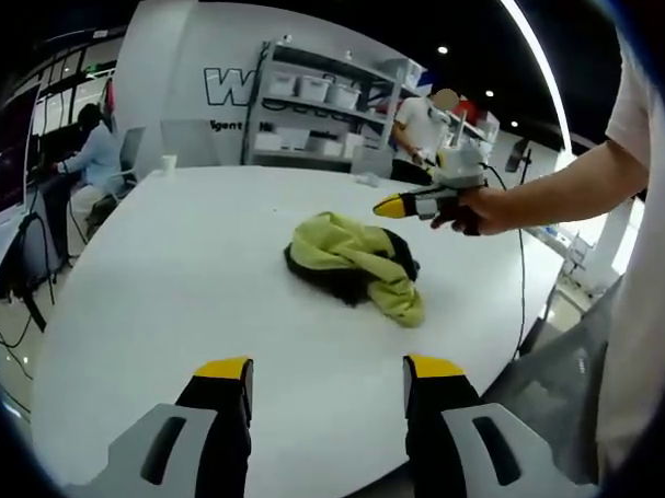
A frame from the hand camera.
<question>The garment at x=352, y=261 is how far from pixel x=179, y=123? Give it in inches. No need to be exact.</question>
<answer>About 49 in apart.</answer>
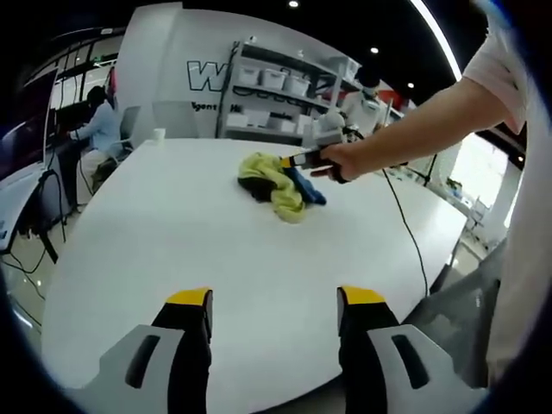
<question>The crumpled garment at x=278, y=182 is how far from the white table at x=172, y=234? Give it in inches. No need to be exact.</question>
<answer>About 11 in apart.</answer>
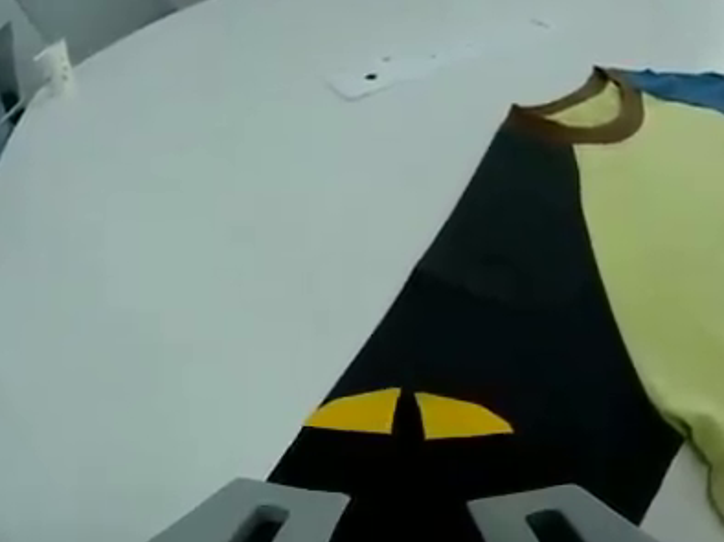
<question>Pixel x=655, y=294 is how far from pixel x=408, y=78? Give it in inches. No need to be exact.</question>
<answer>About 10 in apart.</answer>
